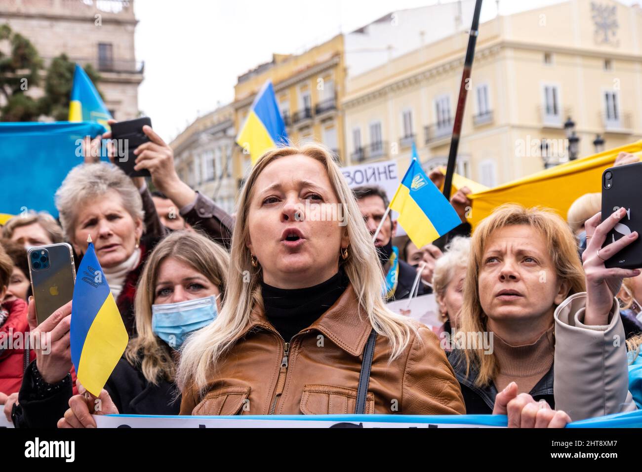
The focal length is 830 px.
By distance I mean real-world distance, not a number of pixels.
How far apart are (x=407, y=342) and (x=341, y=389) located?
27 cm

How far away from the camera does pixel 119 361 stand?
12.0 ft

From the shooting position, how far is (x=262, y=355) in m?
2.87

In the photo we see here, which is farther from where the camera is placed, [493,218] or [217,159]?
[217,159]

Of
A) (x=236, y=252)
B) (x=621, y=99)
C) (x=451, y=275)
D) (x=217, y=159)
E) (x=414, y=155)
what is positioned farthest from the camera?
(x=217, y=159)

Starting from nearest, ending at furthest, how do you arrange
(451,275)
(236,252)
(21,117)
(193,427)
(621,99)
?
(193,427)
(236,252)
(451,275)
(21,117)
(621,99)

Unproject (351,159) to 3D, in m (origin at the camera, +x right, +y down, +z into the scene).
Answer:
(1.51, -3.72, 40.69)

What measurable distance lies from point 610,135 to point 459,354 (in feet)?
108

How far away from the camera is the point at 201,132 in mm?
38625

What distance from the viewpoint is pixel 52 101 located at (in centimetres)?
2195

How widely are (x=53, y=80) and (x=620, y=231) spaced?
21815 millimetres

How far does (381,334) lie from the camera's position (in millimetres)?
2797

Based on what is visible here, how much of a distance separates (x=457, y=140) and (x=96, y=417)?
9.89 feet

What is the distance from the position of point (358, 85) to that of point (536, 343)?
37.5 meters

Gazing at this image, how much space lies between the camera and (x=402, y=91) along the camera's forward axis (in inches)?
1448

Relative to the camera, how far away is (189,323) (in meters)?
3.78

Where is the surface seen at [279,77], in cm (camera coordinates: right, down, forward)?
(-221, -847, 4462)

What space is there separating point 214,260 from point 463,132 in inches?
1241

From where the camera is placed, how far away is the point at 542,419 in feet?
7.73

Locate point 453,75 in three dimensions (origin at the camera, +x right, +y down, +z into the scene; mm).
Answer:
(5369, -6513, 33875)

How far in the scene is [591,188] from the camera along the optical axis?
546 centimetres

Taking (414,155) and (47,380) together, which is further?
(414,155)

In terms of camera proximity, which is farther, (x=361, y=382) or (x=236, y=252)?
(x=236, y=252)
